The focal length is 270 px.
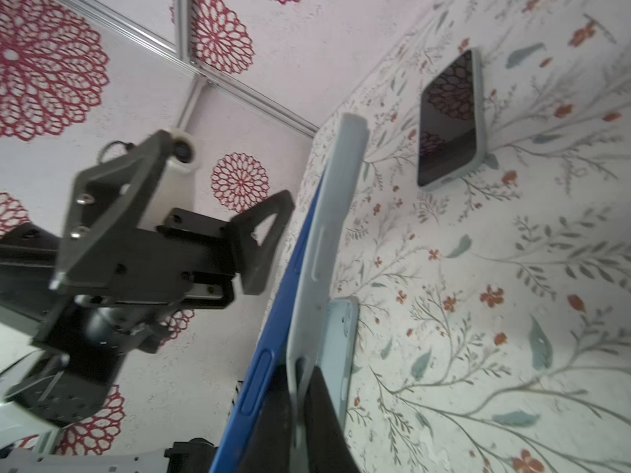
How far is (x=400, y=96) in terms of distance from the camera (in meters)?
0.43

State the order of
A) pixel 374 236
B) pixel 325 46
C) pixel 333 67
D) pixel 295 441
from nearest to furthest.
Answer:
pixel 295 441
pixel 374 236
pixel 325 46
pixel 333 67

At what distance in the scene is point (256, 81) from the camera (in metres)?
0.74

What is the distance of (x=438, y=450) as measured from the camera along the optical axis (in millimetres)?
210

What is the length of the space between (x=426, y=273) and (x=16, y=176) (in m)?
0.84

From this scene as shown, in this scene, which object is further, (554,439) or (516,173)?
(516,173)

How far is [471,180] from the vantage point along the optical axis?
0.26 metres

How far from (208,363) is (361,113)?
68.2 cm

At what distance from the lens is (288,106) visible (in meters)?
0.80

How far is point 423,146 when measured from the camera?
324 millimetres

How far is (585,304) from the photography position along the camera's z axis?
16.5 centimetres

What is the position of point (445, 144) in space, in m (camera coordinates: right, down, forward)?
(0.139, -0.094, 0.292)

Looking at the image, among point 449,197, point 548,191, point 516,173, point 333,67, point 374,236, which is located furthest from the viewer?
point 333,67

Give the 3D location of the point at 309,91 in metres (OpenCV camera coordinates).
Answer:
(-0.019, -0.377, 0.725)

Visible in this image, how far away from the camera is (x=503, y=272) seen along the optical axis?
8.30 inches

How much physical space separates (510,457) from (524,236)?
13.6cm

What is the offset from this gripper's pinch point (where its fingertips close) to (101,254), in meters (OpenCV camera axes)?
(-0.102, -0.040, 0.033)

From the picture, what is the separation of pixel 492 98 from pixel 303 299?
0.30 meters

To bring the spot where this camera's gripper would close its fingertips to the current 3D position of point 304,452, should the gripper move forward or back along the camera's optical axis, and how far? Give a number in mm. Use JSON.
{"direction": "back", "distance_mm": 28}

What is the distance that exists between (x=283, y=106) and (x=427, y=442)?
0.82 meters

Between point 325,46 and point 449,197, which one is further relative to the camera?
point 325,46

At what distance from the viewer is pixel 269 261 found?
197 millimetres

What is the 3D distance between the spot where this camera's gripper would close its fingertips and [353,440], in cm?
25.0

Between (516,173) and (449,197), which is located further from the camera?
(449,197)

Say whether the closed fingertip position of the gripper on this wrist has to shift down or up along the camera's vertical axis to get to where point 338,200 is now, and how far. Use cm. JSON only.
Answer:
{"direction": "up", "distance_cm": 6.0}

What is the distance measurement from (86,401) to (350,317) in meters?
0.28

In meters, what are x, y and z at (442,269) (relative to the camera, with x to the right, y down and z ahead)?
(0.119, 0.029, 0.259)
